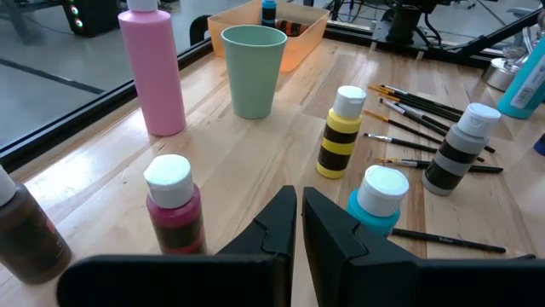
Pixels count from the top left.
1. The yellow-and-black banded bottle at (x=342, y=132) - right of the hand or not?
Yep.
2. The turquoise paint bottle at (x=379, y=200) - right of the hand or not?
Yep.
3. The red paint bottle at (x=174, y=205) - right of the hand or not?
Nope.
4. In the hand cam, gripper up or down to aim squarely at the red paint bottle at (x=174, y=205)?
down
